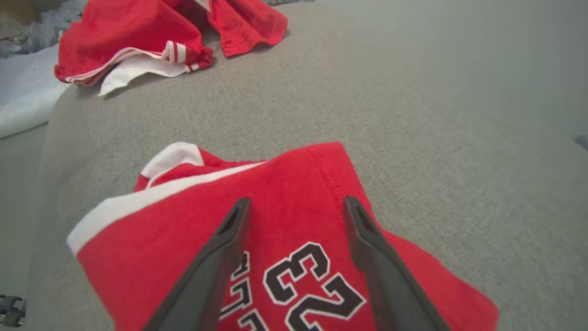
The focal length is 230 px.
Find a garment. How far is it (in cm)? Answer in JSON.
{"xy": [125, 29], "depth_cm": 25.1}
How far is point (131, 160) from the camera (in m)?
0.200
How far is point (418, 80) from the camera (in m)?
0.236
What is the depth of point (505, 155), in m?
0.174
